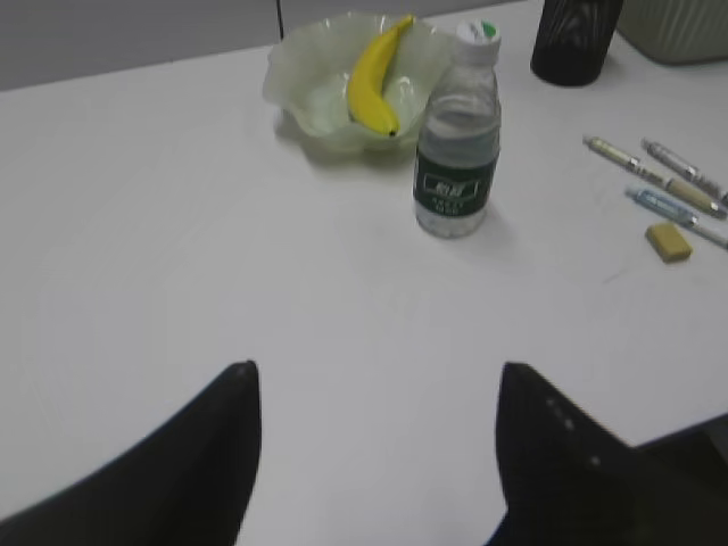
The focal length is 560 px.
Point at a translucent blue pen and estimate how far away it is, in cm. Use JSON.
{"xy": [653, 201], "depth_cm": 49.5}
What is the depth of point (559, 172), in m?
0.533
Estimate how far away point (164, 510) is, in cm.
7.0
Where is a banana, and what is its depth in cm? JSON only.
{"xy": [370, 108], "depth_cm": 52.6}
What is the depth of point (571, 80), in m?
0.618
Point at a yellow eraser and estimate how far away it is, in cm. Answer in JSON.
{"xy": [671, 245], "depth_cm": 45.7}
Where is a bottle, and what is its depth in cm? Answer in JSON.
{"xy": [458, 145], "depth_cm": 40.7}
